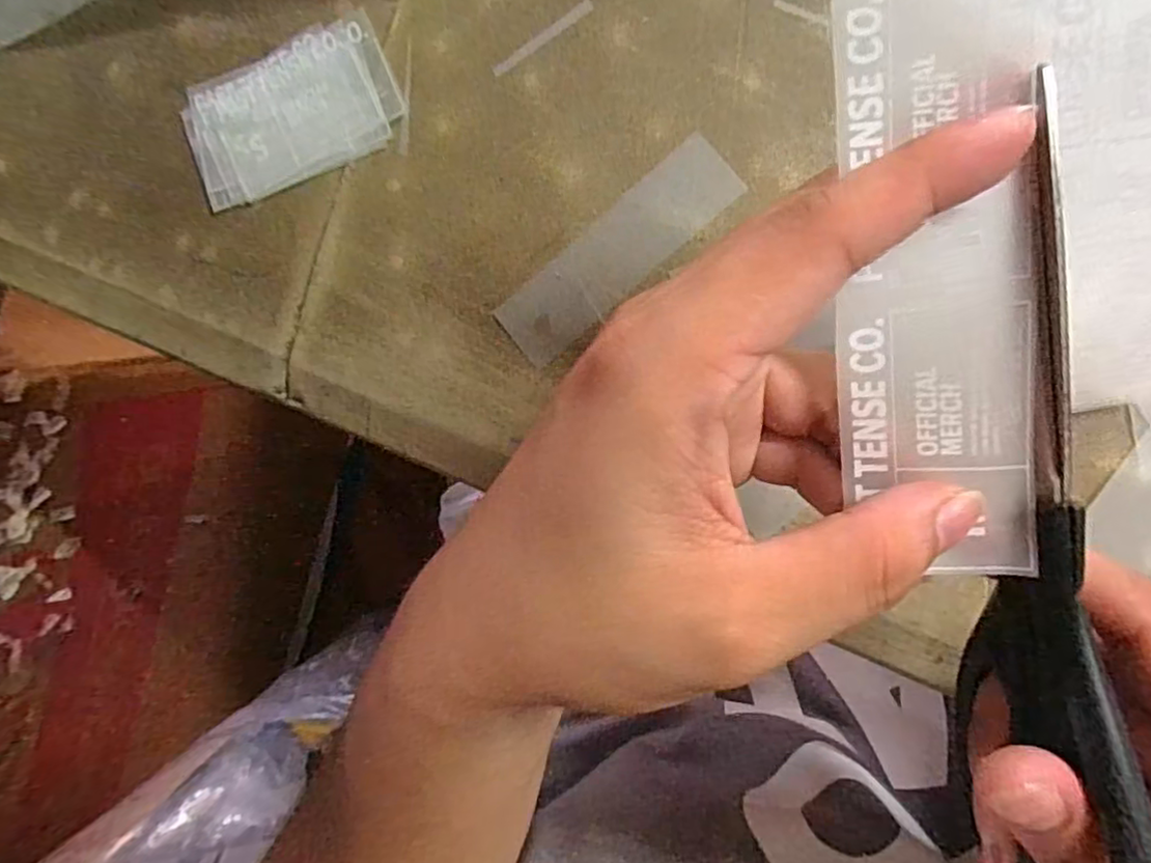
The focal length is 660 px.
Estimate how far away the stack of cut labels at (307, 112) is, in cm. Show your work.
Edges: (192, 157), (390, 70)
Actual size ≈ 7.3 cm
Size in the image = √((390 − 192)² + (157 − 70)²) = 216 px
Distance from the camera = focal length × actual size / size in the image = 660 × 7.3 / 216 = 22.3 cm
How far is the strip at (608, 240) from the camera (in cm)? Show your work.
Edges: (514, 344), (723, 159)
Actual size ≈ 9.0 cm
Size in the image = √((723 − 514)² + (344 − 159)²) = 279 px
Distance from the camera = focal length × actual size / size in the image = 660 × 9.0 / 279 = 21.3 cm
